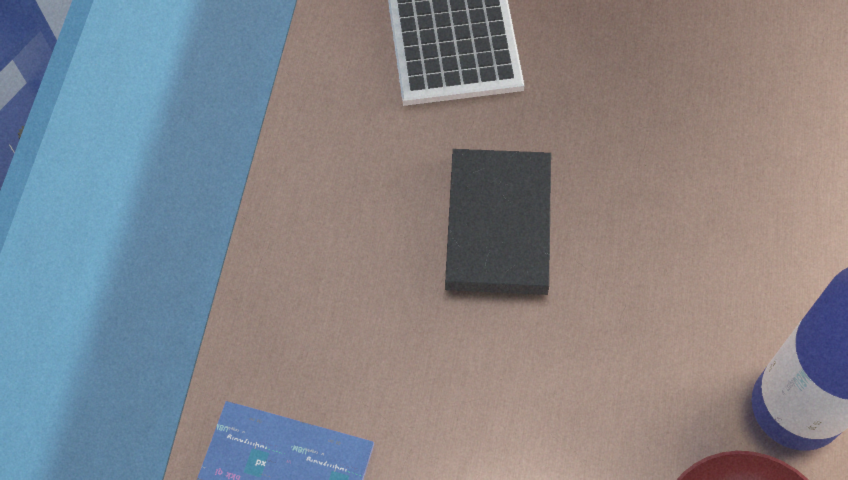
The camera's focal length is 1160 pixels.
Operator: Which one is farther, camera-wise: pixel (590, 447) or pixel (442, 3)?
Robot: pixel (442, 3)
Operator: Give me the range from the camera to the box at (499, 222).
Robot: 115.6 centimeters
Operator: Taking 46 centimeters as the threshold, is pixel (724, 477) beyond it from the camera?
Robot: yes
